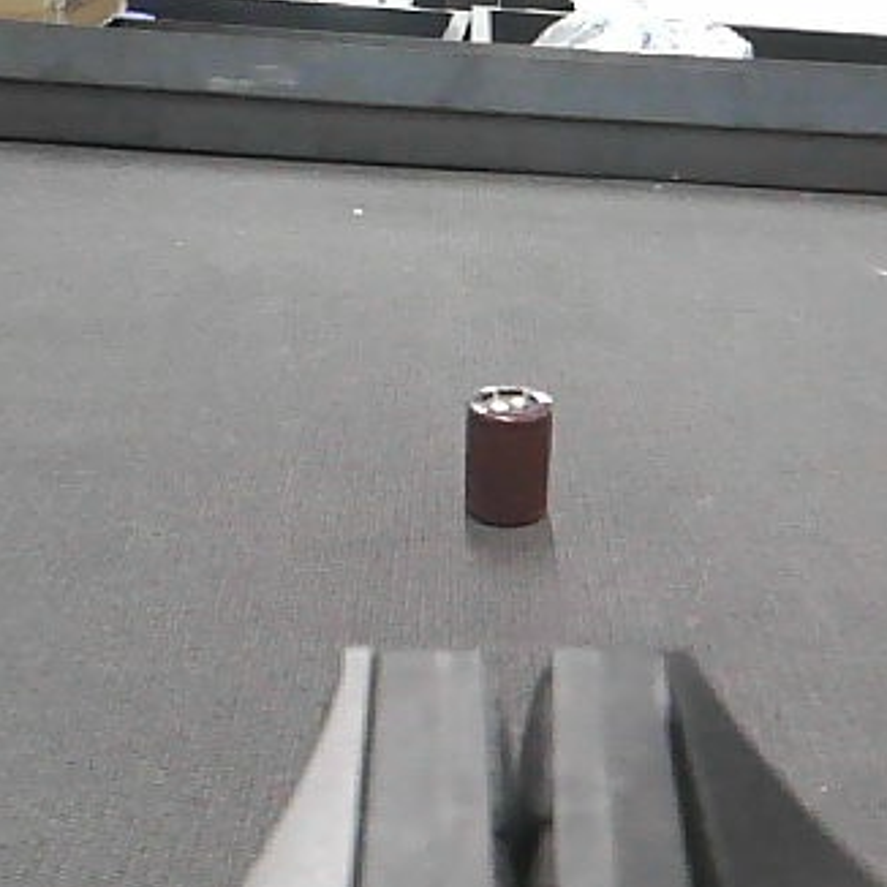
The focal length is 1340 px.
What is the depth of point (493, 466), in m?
0.455
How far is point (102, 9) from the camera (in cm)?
106.5
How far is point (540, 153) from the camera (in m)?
0.908
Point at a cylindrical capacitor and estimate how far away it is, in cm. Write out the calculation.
Position in the image: (507, 453)
Endpoints: (510, 387), (510, 526)
Span in pixels = 526 - 387 = 139 px
Physical span ≈ 4.8 cm
Distance from the camera = focal length · physical span / span in pixels = 1340 · 4.8 / 139 = 46.3 cm
